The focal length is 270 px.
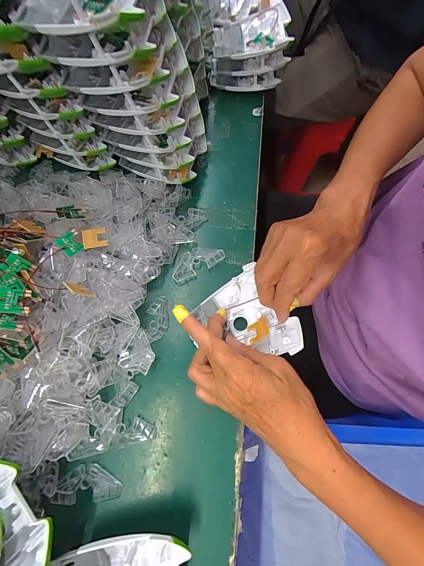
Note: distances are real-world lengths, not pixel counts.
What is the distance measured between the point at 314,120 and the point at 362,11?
0.213 m

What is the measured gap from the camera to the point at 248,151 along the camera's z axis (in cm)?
40.2

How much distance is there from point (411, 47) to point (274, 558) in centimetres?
108.9

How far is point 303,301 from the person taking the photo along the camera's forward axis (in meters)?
0.267

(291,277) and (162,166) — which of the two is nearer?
(291,277)

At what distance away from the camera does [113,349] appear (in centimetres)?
28.5

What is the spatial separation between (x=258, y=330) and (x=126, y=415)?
0.535ft

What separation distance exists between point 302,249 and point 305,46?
0.818 m

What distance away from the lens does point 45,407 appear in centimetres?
24.5

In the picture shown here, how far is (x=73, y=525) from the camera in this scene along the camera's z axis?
0.801 ft

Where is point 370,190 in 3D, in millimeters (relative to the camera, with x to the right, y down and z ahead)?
(156, -90, 266)

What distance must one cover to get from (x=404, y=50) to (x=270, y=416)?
2.601ft

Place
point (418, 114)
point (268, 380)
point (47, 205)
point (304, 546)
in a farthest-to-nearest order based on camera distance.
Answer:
1. point (304, 546)
2. point (47, 205)
3. point (418, 114)
4. point (268, 380)

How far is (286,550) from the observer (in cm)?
54.4

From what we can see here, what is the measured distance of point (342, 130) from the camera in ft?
2.565

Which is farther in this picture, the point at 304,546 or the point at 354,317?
the point at 304,546

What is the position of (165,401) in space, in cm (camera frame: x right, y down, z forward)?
(-4.8, 12.4, 28.3)

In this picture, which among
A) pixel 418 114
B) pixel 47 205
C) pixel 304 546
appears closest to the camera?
pixel 418 114

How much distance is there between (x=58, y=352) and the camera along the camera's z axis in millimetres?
263

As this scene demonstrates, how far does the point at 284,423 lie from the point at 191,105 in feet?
1.207

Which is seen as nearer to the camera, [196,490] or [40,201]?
[196,490]

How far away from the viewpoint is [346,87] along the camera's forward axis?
67.1 centimetres

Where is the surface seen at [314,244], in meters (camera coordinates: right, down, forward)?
(0.086, -0.032, 0.228)
